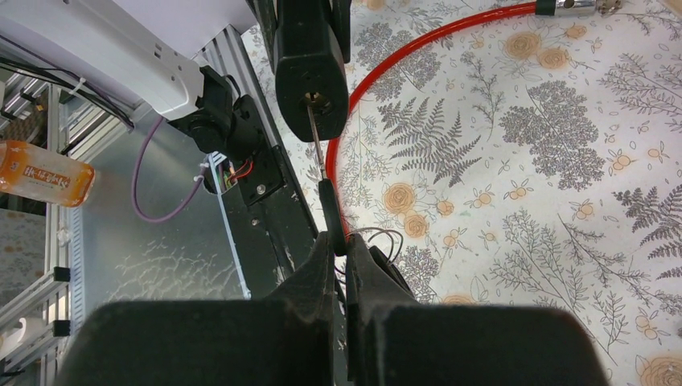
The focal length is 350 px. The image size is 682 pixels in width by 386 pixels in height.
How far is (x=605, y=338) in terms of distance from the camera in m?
0.302

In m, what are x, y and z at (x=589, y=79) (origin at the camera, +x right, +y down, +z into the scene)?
(0.265, -0.128, 0.373)

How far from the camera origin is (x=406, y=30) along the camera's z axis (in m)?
0.498

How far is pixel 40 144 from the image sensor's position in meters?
1.002

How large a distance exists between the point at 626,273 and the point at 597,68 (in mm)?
218

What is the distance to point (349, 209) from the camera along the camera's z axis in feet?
1.475

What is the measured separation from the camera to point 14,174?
0.610m

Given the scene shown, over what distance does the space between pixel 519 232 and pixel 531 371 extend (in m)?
0.366

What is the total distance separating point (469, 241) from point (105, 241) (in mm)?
647

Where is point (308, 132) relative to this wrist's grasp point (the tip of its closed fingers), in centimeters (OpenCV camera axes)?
(-1.6, -4.9, 1.5)

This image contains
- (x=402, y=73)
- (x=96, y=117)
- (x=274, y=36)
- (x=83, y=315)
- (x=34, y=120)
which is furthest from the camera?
(x=34, y=120)

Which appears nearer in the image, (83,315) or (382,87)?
(382,87)

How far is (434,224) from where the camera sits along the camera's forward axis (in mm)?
397

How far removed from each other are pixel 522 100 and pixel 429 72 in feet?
0.404

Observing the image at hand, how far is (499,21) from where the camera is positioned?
0.439 m

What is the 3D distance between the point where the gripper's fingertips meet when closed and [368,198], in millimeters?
296

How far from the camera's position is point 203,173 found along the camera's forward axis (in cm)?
58.5

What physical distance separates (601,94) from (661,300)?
0.683 ft

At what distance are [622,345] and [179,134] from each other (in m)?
0.698

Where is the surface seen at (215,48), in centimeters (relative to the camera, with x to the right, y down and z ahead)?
(-25.8, -29.6, 69.0)

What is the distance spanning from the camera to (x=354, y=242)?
12.8 centimetres

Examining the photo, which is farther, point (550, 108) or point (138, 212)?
point (138, 212)

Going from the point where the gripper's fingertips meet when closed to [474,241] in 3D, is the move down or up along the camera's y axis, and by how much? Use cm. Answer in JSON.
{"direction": "down", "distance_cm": 3.0}

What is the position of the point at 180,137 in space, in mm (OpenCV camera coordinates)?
(-306, -112, 647)

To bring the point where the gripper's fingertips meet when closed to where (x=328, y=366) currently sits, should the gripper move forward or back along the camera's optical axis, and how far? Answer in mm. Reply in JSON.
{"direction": "back", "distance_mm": 88}

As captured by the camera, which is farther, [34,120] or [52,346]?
[34,120]

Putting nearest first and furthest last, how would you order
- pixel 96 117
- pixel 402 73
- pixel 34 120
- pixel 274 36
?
1. pixel 274 36
2. pixel 402 73
3. pixel 96 117
4. pixel 34 120
